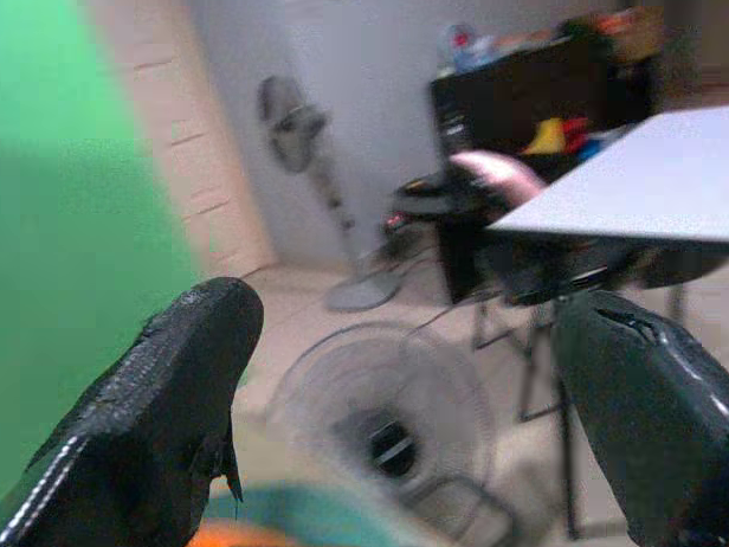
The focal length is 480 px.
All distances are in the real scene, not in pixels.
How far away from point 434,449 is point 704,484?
0.903m

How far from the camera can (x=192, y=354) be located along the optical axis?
0.231 ft

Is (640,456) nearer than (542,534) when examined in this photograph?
Yes

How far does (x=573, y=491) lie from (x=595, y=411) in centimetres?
98.4

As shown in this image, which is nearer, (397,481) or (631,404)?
(631,404)

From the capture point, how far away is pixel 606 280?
87.3 cm

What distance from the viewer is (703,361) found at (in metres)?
0.068

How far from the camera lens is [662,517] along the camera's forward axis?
0.226ft

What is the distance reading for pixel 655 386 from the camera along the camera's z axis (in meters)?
0.070

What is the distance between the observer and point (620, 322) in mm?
80

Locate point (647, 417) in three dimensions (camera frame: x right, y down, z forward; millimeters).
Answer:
(42, 22, 71)

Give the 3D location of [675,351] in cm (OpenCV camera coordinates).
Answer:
(4.5, 1.1, 7.0)

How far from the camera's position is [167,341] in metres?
0.070

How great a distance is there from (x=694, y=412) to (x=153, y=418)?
0.232 ft

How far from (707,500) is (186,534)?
7.2 centimetres

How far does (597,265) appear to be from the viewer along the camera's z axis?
863 millimetres

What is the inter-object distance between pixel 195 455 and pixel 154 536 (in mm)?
11

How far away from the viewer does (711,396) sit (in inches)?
2.47

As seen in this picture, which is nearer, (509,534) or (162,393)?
(162,393)

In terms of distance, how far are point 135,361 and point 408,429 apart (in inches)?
35.55

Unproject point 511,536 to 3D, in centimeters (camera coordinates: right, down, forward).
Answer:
(28.3, 50.7, 91.6)
